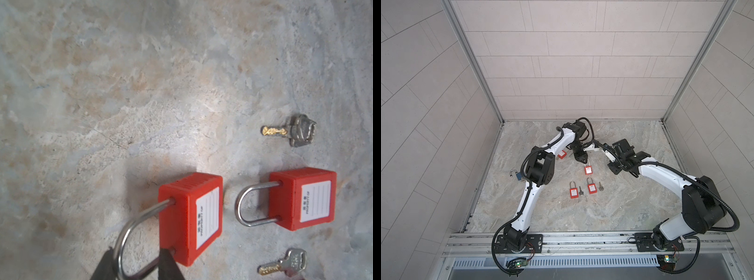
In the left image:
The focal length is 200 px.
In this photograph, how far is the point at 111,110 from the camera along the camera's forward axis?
0.12 m

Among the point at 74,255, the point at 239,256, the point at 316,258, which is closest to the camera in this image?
the point at 74,255

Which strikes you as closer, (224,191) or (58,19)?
(58,19)

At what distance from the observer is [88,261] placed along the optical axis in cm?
11.7

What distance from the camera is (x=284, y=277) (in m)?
0.21

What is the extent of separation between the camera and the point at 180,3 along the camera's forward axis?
0.449 feet

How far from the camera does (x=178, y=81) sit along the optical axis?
0.14m

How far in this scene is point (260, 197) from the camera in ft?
0.60

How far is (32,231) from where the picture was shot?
100mm

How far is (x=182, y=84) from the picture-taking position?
5.59 inches

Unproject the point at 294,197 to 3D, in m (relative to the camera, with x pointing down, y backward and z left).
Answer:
(0.040, -0.170, -0.076)

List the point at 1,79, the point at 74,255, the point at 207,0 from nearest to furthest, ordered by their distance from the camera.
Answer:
the point at 1,79 → the point at 74,255 → the point at 207,0

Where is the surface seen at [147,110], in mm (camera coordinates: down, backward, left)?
(-18, -131, 26)

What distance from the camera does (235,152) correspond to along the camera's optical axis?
0.17 metres

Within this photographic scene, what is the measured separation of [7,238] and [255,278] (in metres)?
0.20

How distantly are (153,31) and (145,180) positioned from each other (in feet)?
0.30

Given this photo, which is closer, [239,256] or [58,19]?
[58,19]

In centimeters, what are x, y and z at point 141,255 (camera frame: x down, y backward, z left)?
(7.6, -13.6, 3.2)

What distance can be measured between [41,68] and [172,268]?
0.12 m

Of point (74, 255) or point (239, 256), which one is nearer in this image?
point (74, 255)

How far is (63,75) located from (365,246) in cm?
32.5

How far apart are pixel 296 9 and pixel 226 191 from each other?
0.474ft

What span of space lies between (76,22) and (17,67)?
4.1cm
